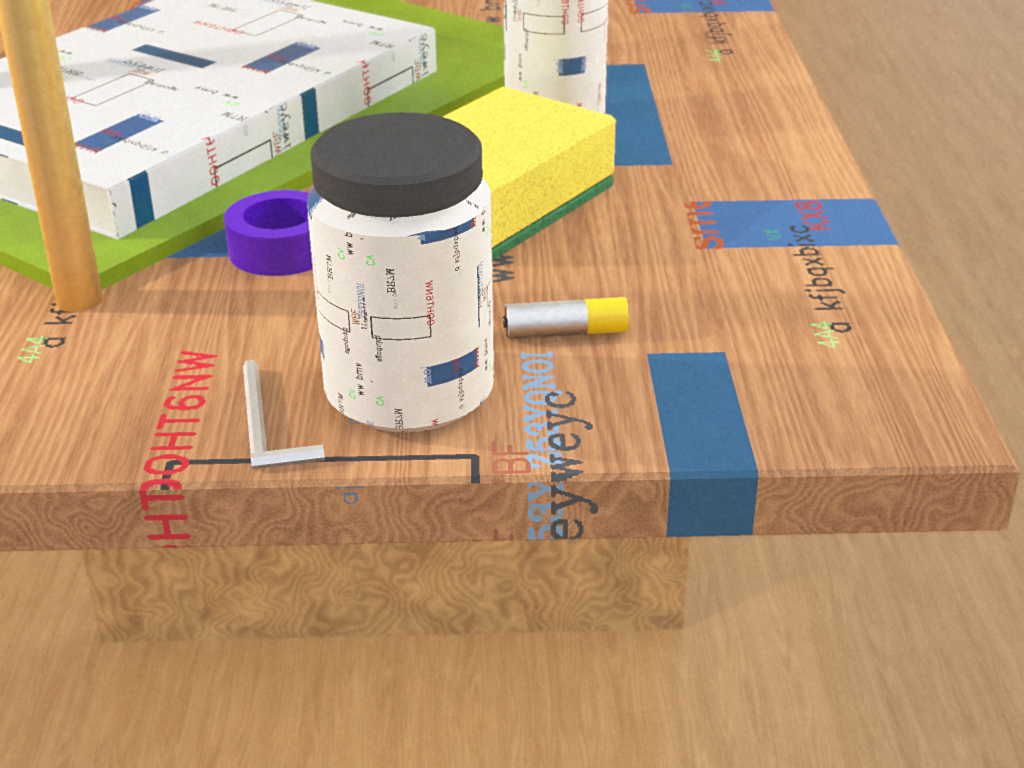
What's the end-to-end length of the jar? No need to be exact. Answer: About 116mm
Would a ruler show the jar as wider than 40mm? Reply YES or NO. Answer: YES
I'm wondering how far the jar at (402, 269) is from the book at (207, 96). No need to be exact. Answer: About 285mm
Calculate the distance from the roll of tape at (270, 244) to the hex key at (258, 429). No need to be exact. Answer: About 128mm
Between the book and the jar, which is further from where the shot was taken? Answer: The book
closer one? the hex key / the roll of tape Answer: The hex key
